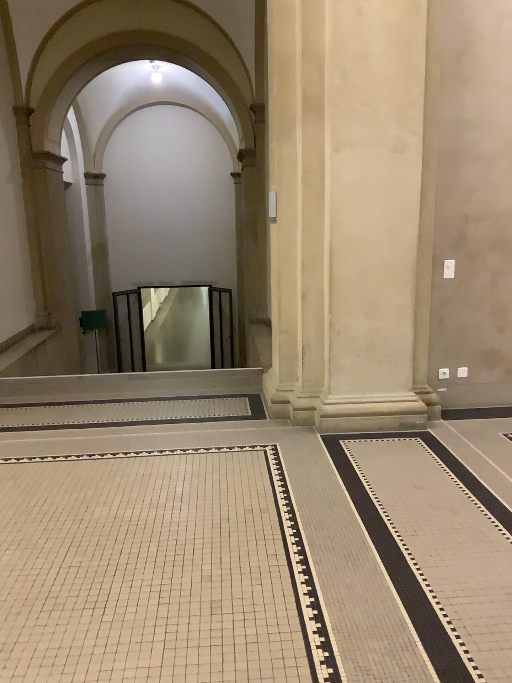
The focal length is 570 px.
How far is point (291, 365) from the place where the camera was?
180 inches

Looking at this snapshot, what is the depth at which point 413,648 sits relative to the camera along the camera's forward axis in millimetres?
2111

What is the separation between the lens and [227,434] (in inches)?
168

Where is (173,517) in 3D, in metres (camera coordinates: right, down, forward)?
(-0.44, 1.00, 3.08)

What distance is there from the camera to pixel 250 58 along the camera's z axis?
4.66 m

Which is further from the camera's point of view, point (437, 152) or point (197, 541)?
point (437, 152)

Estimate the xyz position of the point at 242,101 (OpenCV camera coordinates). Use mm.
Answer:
(-105, -1993, 4867)

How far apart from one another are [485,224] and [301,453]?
2.32m

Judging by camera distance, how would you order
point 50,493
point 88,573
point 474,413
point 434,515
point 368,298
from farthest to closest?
point 474,413 → point 368,298 → point 50,493 → point 434,515 → point 88,573

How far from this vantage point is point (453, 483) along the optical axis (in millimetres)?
3396

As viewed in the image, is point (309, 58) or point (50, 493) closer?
point (50, 493)

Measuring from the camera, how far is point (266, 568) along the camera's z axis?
2615 mm

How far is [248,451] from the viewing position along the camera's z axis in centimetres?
399

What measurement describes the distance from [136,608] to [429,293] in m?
3.13

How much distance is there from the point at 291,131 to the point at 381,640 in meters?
3.32

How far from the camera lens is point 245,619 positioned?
2.29 metres

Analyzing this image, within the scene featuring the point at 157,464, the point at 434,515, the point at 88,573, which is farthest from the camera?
the point at 157,464

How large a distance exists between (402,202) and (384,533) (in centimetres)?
231

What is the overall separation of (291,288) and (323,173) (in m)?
0.90

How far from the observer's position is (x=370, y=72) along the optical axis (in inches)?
152

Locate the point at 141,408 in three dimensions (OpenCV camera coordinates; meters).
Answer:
(-0.95, 0.62, 4.75)

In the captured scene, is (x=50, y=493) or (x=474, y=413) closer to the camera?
(x=50, y=493)

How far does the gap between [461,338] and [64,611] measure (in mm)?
3594
